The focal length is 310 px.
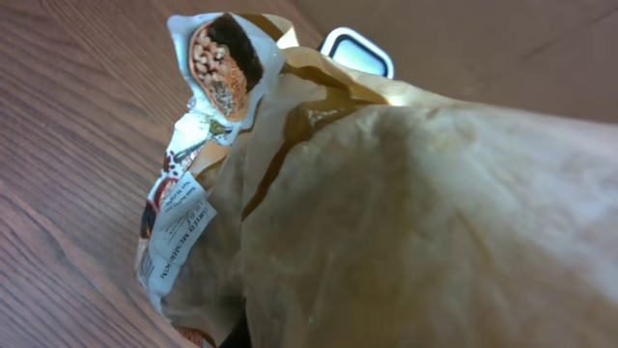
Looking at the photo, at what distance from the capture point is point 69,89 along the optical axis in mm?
276

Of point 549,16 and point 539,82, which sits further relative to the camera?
point 539,82

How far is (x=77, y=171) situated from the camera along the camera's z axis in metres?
0.26

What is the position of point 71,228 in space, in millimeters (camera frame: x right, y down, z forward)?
(-190, 45, 252)

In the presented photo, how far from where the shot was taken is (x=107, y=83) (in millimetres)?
292

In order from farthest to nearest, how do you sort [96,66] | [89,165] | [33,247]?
[96,66], [89,165], [33,247]

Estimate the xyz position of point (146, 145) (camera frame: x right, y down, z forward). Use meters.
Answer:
(-0.150, -0.026, 0.293)

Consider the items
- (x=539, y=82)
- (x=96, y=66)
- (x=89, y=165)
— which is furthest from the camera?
(x=539, y=82)

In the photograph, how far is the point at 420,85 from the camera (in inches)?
15.77

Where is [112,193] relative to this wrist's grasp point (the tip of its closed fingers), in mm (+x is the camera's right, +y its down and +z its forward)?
(-168, -16, 176)

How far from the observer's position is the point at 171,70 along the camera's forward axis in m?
0.32

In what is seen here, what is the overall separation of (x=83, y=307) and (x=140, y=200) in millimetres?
92

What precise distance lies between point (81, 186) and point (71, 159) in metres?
0.02

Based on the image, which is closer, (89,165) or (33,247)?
(33,247)

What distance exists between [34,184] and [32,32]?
0.14 meters

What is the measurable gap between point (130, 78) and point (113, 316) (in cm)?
21.4

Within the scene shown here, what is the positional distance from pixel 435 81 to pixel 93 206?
38.8 centimetres

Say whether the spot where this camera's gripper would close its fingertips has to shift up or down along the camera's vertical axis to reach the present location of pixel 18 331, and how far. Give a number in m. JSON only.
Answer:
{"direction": "down", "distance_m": 0.079}

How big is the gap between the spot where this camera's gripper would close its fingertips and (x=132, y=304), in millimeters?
229

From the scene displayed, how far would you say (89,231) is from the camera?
0.841 feet

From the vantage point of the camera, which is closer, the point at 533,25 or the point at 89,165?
the point at 89,165

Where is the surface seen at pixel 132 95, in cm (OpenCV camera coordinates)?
(-16.7, -7.4, 29.9)

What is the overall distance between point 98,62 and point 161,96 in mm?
61

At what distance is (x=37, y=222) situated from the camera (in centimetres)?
24.3

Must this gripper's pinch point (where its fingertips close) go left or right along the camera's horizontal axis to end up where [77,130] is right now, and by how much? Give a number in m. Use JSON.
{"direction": "left", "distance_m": 0.199}

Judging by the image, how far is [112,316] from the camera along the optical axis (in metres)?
0.25

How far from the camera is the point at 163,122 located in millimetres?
306
